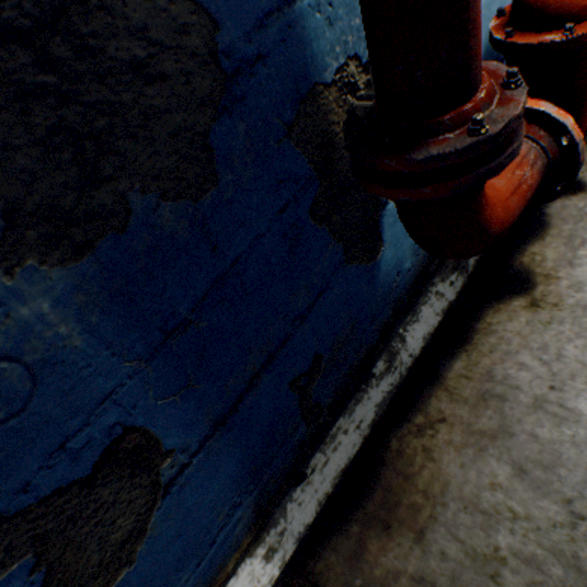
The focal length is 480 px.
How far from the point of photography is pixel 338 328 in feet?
4.86

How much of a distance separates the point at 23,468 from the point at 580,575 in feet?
4.48

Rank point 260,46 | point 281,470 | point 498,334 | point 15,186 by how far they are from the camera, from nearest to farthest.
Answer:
point 15,186 < point 260,46 < point 281,470 < point 498,334

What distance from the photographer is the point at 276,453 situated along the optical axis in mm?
1392

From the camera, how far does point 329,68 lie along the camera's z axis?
114cm

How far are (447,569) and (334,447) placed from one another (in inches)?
18.8

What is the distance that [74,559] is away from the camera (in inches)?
35.6

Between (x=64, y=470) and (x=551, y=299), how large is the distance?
5.69 ft

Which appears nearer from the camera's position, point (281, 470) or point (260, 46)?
point (260, 46)

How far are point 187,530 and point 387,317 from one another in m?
0.97

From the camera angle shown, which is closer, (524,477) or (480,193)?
(480,193)

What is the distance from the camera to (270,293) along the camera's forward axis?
118 centimetres

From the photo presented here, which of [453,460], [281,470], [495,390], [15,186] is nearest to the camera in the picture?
[15,186]

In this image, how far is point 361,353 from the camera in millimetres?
1646

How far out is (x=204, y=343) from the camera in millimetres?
1042

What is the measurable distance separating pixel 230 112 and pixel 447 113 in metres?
0.44

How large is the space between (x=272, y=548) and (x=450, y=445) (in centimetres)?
66

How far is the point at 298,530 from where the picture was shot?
146 cm

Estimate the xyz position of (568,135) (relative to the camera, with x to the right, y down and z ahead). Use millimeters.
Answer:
(832, -472, 1554)

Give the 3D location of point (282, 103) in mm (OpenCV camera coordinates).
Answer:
(-24, -391, 1051)

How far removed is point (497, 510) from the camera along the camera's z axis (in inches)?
54.8

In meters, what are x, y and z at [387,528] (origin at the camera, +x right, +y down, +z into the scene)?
(0.29, 0.73, 1.44)

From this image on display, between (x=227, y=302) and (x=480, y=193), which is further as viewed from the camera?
(x=480, y=193)
